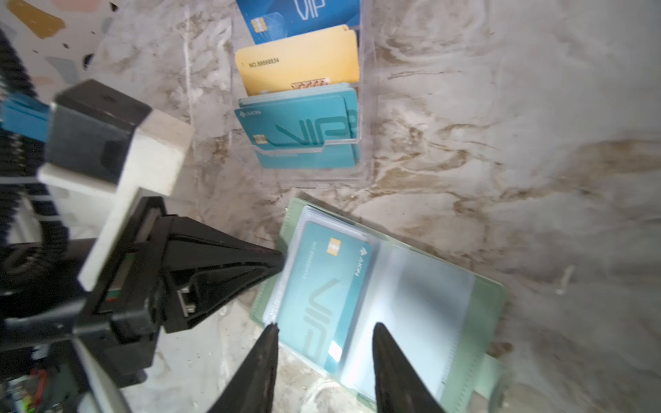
How must the teal credit card at (331, 260) translate in the camera frame (left/right, up/down, forward/back) to arrive where the blue card at (276, 19) is?
=> Left by 4.0 centimeters; up by 16.5 centimeters; back by 0.3 centimeters
Is the teal credit card at (331, 260) too wide to fit between gripper fingers opened all the way to 2.3 centimeters? (Y/N)
=> Y
